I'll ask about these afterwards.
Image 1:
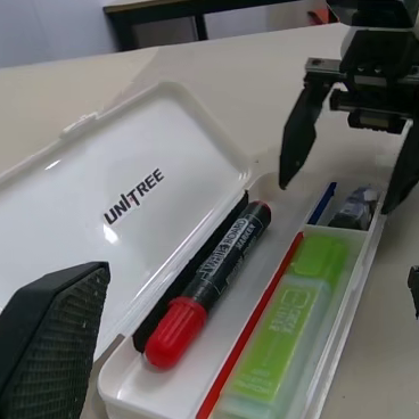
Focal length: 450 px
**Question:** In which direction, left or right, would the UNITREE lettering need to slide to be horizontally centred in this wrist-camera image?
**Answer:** right

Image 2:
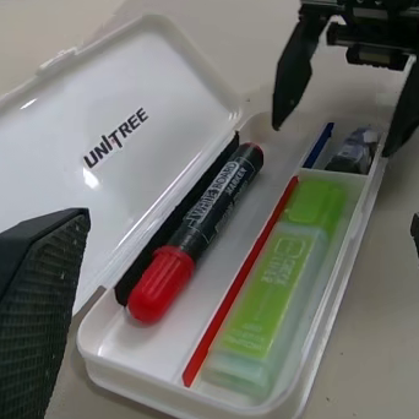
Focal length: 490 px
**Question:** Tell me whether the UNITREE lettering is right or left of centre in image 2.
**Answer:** left

